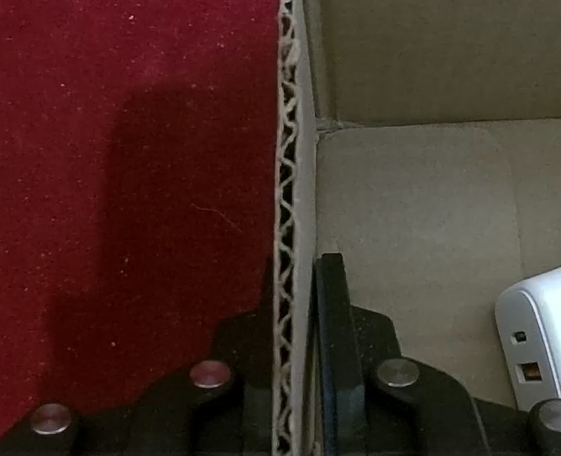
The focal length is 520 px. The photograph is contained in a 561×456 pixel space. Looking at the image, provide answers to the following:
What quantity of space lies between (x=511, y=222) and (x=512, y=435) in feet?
0.246

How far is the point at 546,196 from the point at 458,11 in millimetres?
66

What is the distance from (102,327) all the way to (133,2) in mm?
112

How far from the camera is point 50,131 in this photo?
0.512 feet

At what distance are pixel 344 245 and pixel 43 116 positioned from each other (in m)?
0.107

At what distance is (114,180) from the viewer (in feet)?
0.487

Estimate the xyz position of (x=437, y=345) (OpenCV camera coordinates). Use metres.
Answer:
(0.039, 0.031, 0.127)

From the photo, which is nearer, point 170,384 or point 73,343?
point 170,384

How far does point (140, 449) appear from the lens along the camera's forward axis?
2.65 inches

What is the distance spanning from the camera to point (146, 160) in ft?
0.489

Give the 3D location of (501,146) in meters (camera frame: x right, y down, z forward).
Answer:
(0.064, -0.022, 0.138)

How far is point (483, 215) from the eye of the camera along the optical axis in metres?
0.134

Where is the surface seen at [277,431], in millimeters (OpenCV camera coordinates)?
(-1, 28, 68)

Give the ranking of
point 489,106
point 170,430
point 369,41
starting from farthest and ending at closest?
point 489,106 → point 369,41 → point 170,430

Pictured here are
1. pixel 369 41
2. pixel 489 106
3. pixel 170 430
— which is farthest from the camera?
pixel 489 106

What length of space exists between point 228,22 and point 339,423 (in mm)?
132

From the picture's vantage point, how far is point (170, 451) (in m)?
0.067

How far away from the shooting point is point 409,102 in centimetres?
13.0

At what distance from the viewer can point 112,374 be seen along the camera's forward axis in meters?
0.133

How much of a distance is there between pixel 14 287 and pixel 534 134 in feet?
0.532

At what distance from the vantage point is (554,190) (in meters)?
0.133

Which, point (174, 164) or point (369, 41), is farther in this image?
point (174, 164)
